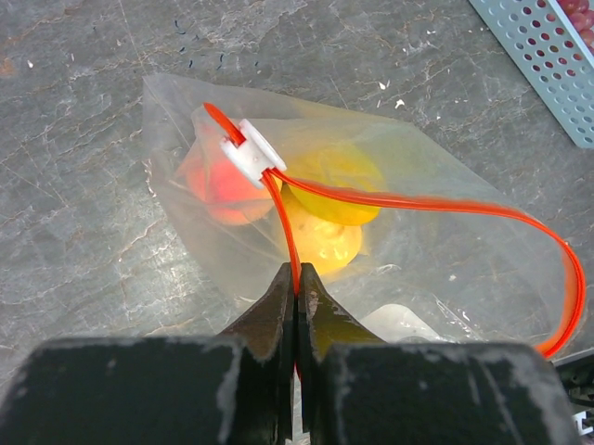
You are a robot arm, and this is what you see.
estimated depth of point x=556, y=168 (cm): 41.6
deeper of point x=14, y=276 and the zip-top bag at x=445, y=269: zip-top bag at x=445, y=269
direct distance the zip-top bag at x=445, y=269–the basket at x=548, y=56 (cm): 23.2
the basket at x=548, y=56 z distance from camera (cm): 33.8
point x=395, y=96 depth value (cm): 36.3
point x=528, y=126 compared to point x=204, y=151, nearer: point x=204, y=151
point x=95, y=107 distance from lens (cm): 31.0
